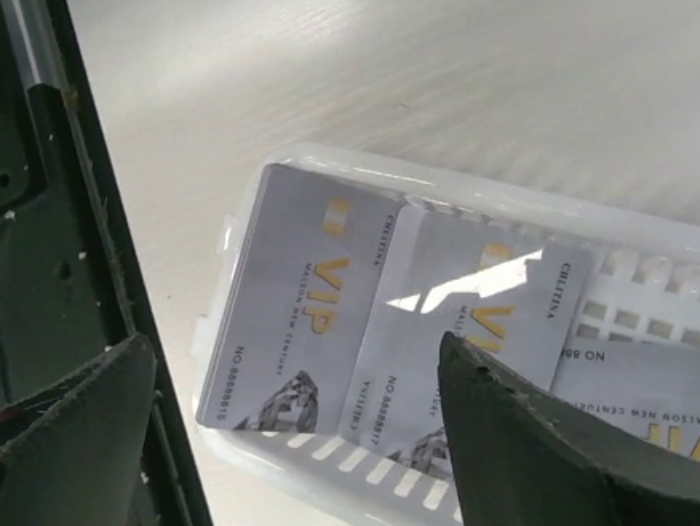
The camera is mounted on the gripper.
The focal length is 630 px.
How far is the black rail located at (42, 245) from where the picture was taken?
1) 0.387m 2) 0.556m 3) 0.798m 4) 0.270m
4) 0.270m
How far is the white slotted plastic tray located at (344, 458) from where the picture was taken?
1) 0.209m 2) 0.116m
1) 0.209m
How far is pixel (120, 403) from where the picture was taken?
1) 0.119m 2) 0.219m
1) 0.119m
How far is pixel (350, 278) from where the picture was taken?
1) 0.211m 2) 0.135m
1) 0.211m
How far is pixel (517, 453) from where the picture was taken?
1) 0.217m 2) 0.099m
2) 0.099m
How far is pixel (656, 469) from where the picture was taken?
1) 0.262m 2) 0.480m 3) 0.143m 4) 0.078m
4) 0.078m
